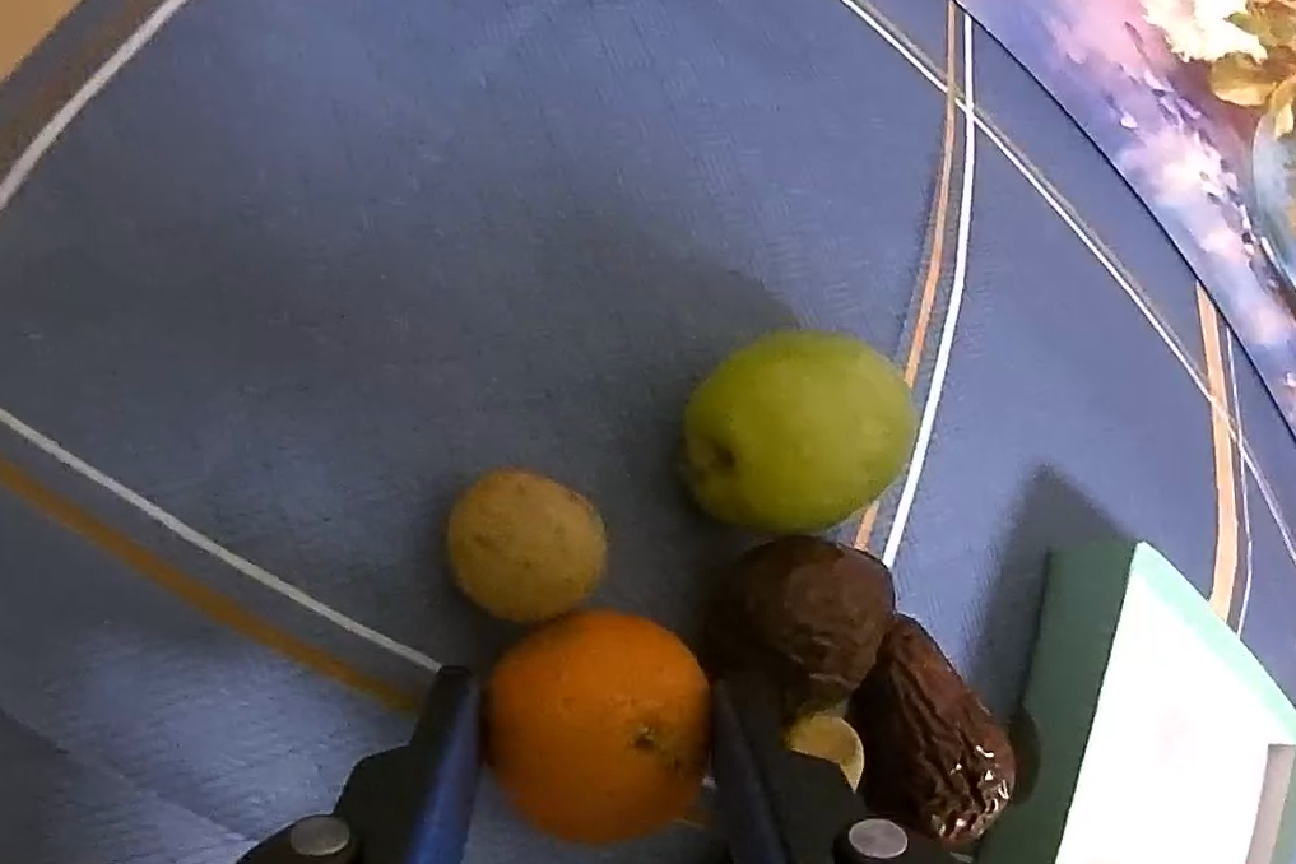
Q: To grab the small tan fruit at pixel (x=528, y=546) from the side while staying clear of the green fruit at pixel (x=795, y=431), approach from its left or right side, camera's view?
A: left
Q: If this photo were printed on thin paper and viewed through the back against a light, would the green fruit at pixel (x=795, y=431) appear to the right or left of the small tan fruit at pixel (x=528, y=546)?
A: left
